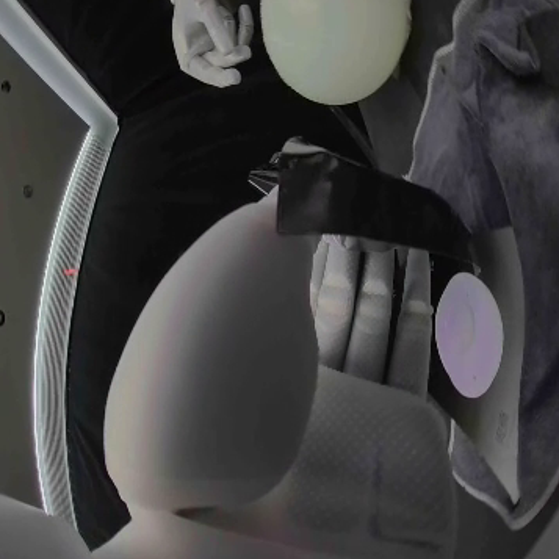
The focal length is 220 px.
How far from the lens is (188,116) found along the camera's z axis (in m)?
0.92

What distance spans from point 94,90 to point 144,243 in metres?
1.13

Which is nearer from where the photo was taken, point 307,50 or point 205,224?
point 307,50

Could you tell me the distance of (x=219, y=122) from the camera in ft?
2.79

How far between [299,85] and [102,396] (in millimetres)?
1244

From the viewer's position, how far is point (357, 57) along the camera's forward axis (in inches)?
5.76

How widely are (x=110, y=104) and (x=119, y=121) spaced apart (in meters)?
0.14

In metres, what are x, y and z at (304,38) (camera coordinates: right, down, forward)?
(0.027, -0.174, 0.143)

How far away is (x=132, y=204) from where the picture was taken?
923 millimetres

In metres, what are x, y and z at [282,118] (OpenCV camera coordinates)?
(0.020, -0.525, 0.768)

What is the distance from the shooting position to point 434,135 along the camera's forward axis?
0.503 feet

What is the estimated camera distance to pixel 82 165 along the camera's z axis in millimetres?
917

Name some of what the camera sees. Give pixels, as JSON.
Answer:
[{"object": "packet", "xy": [360, 209]}]

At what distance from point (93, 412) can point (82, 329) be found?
1.259ft

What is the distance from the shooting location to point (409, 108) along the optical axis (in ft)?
0.64

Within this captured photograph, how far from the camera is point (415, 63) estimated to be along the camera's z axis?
152mm

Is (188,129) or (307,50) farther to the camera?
(188,129)

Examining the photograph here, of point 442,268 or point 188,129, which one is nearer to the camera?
point 442,268
